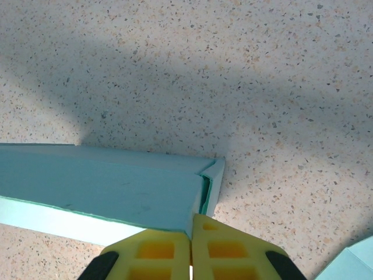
Input: Is it the blanks near (352,264) or the paper box near (99,190) that's closer to the camera? Answer in a sentence.
Output: I'd say the paper box.
Input: Is it the spot at (2,92) or the spot at (199,110) that's closer to the camera? Answer in a sentence.
Output: I'd say the spot at (199,110).
Input: Is it the spot at (104,200) or the spot at (334,28) that's closer to the camera? Answer in a sentence.
Output: I'd say the spot at (104,200).
Input: Is it the spot at (30,33) or the spot at (320,81) that's closer to the camera? Answer in a sentence.
Output: I'd say the spot at (320,81).
Input: What's the z-distance of the spot at (24,92) from the camera? Answer in a sentence.
Output: It's roughly 26.9 cm from the lens.
Input: What's the 3D distance the paper box near (99,190) to the blanks near (352,264)? Answer in a sentence.
Output: I get 18.6 cm.
